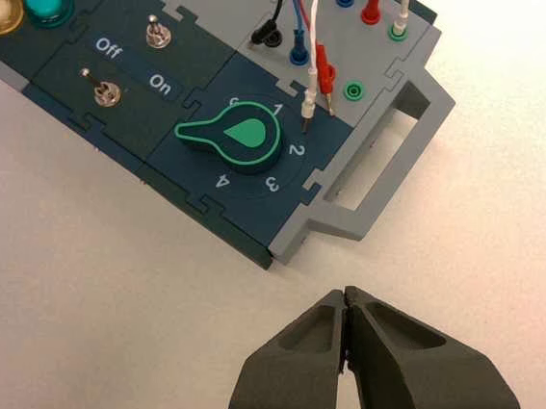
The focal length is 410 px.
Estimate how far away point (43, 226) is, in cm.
34.8
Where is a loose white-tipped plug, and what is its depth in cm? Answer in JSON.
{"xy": [309, 106], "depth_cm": 25.4}
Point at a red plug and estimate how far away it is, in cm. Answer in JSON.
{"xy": [324, 67], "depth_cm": 27.1}
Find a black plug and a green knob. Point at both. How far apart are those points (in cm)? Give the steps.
Black plug: at (269, 37), depth ~ 28.3 cm
Green knob: at (239, 136), depth ~ 25.1 cm
Offset in the image plane ~ 7.8 cm
Depth offset = 28.3 - 25.1 = 3.2 cm
Total distance = sqrt(offset in the image plane**2 + depth offset**2) = sqrt(7.8**2 + 3.2**2) = 8.4 cm
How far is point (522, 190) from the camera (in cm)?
36.5
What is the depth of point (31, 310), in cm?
33.6
